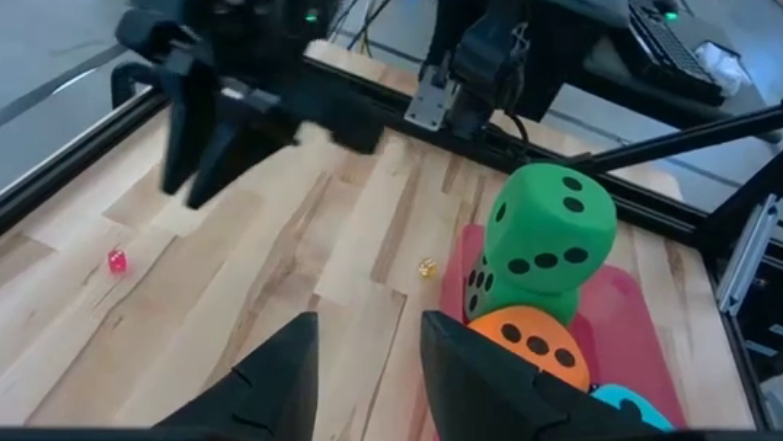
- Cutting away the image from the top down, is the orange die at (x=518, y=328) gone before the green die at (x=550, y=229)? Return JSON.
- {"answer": "no"}
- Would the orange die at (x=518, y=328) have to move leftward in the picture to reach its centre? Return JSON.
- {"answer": "yes"}
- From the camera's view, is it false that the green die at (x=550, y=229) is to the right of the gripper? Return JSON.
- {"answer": "no"}
